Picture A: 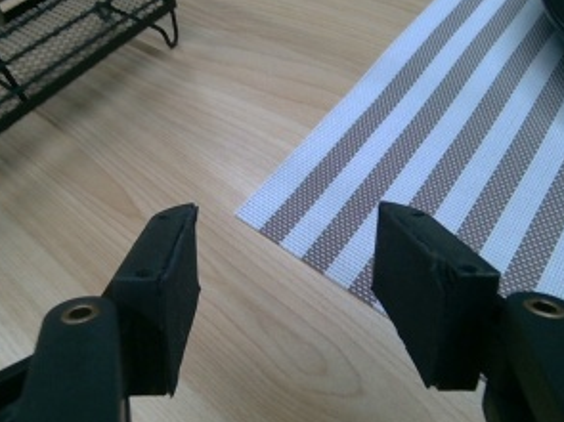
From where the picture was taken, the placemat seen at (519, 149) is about 203 mm away.
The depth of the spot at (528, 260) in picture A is 172 mm.
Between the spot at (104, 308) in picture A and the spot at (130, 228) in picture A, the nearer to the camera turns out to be the spot at (104, 308) in picture A.
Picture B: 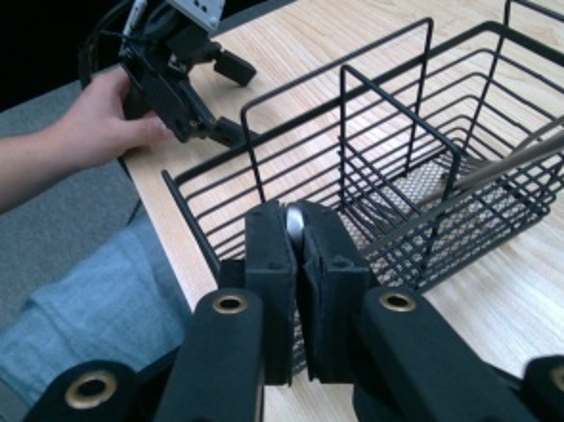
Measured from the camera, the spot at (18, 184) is 349 mm away.
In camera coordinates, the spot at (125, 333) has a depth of 347 mm.
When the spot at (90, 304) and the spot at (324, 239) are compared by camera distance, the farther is the spot at (90, 304).
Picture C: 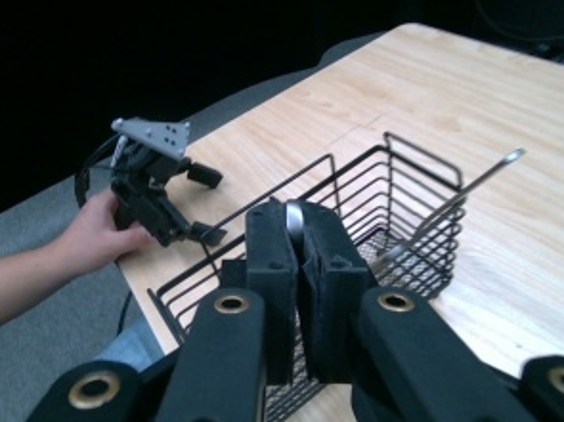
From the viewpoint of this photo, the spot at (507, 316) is 349 mm away.
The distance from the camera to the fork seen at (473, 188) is 244 mm.
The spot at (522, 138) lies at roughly 481 mm from the camera.
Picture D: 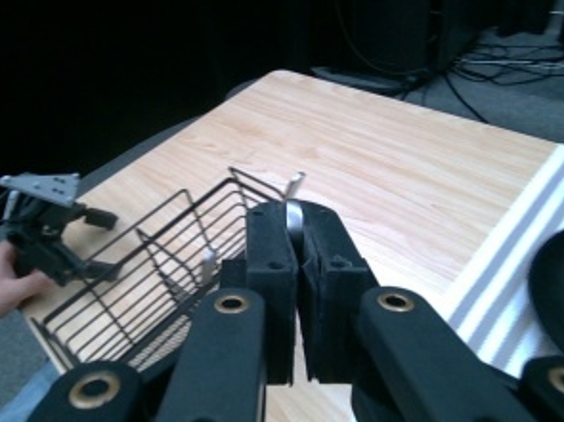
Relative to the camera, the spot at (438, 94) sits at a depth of 1812 mm.
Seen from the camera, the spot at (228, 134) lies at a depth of 672 mm.
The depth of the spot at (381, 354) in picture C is 64 mm.
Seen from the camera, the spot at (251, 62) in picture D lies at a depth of 1804 mm.
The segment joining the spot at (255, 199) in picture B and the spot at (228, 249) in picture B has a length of 53 mm.
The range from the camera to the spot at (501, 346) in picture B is 260 mm.
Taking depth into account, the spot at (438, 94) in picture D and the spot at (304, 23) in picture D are 645 mm apart.
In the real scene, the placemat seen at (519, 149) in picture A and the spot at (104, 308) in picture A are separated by 201 mm, point to point.
